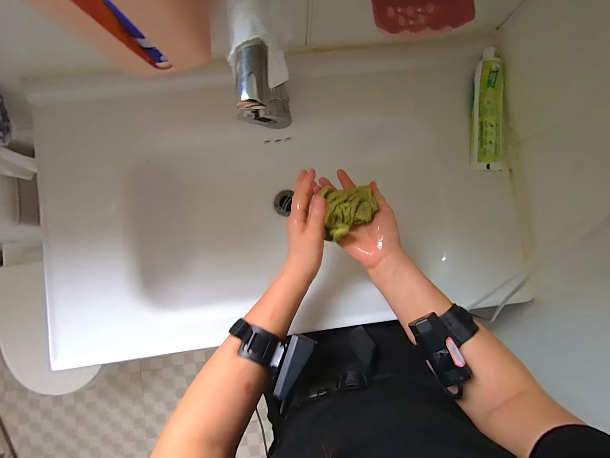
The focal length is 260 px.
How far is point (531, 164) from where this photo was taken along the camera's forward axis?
0.424 metres

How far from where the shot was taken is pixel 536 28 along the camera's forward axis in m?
0.392

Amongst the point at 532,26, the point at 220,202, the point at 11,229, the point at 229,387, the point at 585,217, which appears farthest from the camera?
the point at 11,229

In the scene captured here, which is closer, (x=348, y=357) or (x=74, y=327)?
(x=348, y=357)

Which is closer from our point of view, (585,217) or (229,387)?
(229,387)

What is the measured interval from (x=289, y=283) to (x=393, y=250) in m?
0.145

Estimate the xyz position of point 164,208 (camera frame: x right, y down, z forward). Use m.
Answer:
(-0.269, -0.039, 0.502)

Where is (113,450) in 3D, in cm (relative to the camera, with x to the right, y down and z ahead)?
(-31.9, 36.9, 43.8)

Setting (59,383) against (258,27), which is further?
(59,383)

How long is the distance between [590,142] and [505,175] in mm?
139

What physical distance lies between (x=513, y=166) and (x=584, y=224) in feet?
0.511

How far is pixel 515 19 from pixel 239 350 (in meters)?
0.641

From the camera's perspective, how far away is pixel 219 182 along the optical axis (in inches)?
24.22

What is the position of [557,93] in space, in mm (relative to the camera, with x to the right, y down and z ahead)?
(355, -190, 369)

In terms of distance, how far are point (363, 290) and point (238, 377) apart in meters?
0.239

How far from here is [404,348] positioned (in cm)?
35.3

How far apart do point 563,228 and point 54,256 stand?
782mm

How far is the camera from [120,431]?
443 mm

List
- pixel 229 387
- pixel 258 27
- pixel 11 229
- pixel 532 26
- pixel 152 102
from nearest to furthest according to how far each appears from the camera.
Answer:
pixel 258 27, pixel 229 387, pixel 532 26, pixel 152 102, pixel 11 229

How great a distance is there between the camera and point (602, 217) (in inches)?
12.69

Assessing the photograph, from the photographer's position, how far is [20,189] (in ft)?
1.928

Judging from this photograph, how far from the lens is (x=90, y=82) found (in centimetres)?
46.3

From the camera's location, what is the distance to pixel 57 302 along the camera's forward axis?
0.422m
